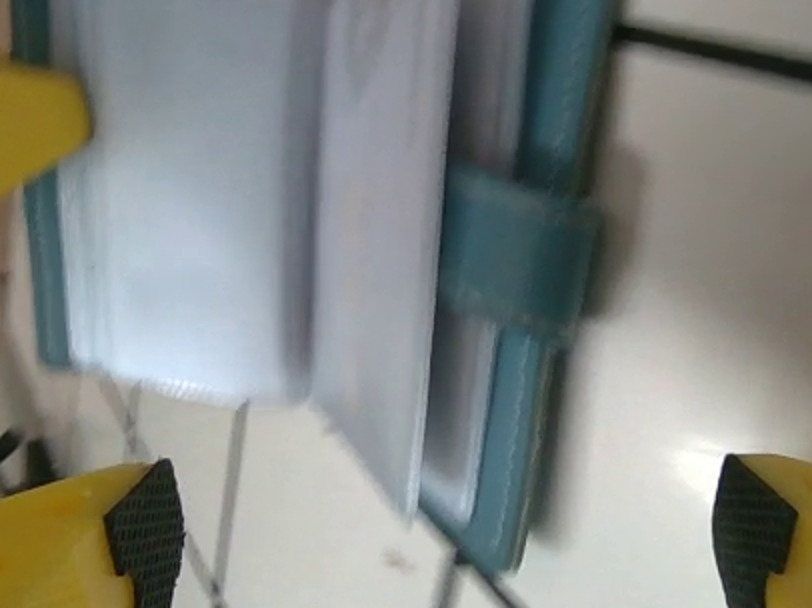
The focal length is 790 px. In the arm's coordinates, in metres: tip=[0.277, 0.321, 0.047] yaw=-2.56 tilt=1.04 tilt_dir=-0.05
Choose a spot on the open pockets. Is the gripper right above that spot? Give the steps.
Open pockets: pixel (219, 193)
Where the gripper would land: (653, 453)
Offset right in the image ≈ -0.096 m
Offset up in the image ≈ 0.045 m
Image right, in the arm's axes = (cos(yaw), sin(yaw)) = (cos(-2.56), sin(-2.56)) = (-0.836, -0.549)
Image up, in the arm's axes = (-sin(yaw), cos(yaw)) = (0.549, -0.836)
Move = offset right · image right + offset up · image up = -0.096 · (-0.836, -0.549) + 0.045 · (0.549, -0.836) = (0.105, 0.015) m
Target = tip + move = (0.277, 0.321) + (0.105, 0.015) = (0.382, 0.336) m
Distance to move = √(0.105² + 0.015²) = 0.106 m
Lined up (within 0.02 m)? 0.106 ≥ 0.02, so no
